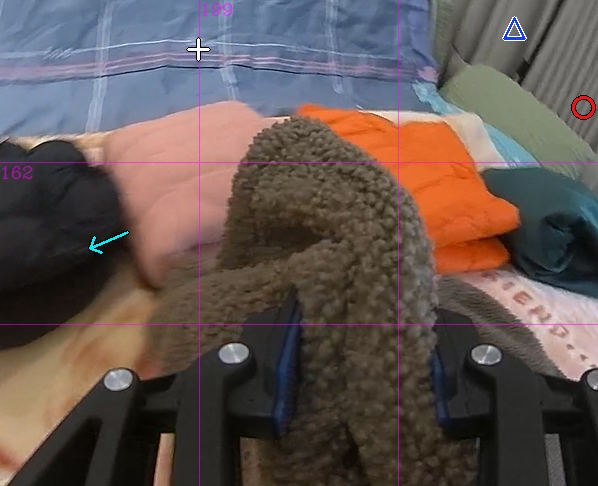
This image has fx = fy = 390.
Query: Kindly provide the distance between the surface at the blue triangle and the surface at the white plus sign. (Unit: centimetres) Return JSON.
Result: {"result_cm": 106.1}
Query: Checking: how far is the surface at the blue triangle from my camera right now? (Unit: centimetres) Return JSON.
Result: {"result_cm": 106.6}
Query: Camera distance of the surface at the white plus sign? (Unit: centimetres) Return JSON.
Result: {"result_cm": 86.7}
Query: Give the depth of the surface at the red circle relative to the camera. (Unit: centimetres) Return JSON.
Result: {"result_cm": 93.5}
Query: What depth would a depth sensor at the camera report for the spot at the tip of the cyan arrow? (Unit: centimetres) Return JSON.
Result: {"result_cm": 34.0}
